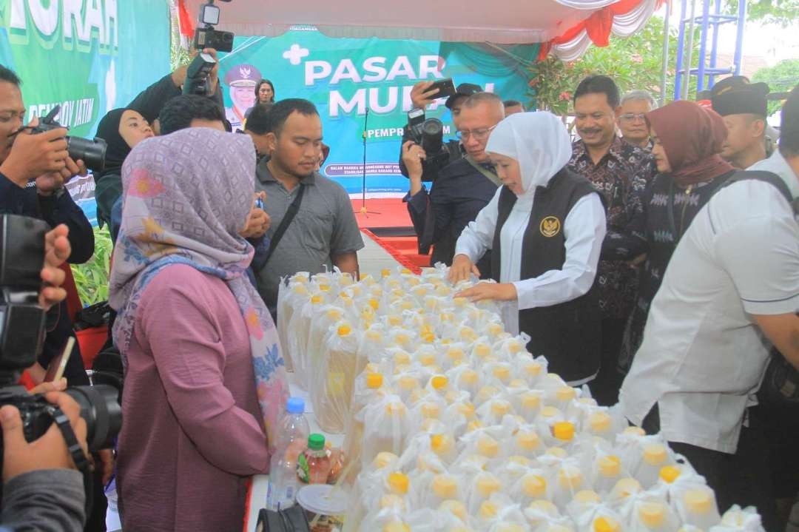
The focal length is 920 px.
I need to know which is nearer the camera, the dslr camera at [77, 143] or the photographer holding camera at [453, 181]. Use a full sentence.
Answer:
In the comparison between the dslr camera at [77, 143] and the photographer holding camera at [453, 181], the closer to the camera is the dslr camera.
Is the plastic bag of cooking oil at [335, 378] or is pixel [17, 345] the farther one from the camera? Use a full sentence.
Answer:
Of the two, the plastic bag of cooking oil at [335, 378] and pixel [17, 345], the farther is the plastic bag of cooking oil at [335, 378].
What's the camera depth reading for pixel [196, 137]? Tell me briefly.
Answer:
Pixel [196, 137] has a depth from the camera of 1.80 metres.
